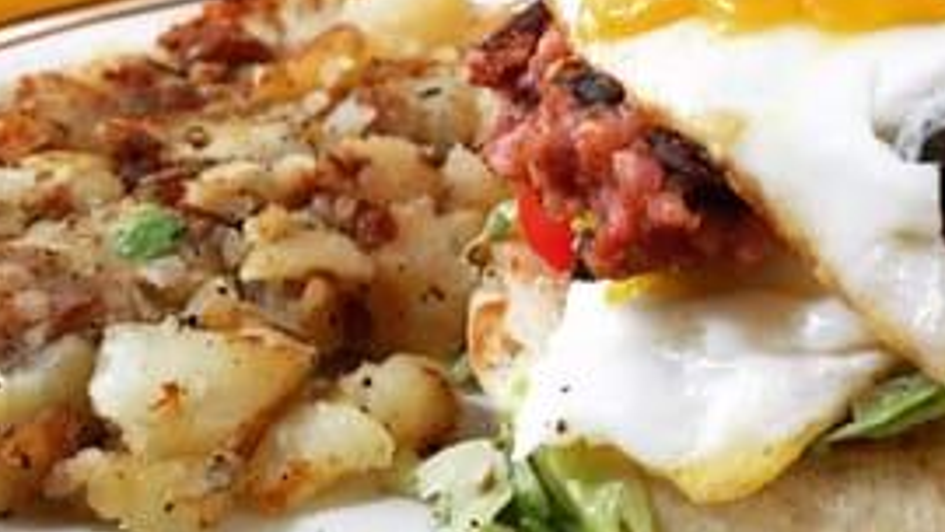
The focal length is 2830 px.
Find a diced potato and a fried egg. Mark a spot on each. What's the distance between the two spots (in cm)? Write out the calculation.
Diced potato: at (194, 386), depth: about 31.2 cm
Fried egg: at (845, 141), depth: about 28.7 cm
Offset across the image: about 7.5 cm
Depth offset = 31.2 - 28.7 = 2.5 cm
Distance = sqrt(offset across the image^2 + depth offset^2) = sqrt(7.5^2 + 2.5^2) = 7.9 cm
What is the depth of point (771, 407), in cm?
29.0
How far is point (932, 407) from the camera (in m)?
0.289
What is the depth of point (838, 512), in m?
0.288
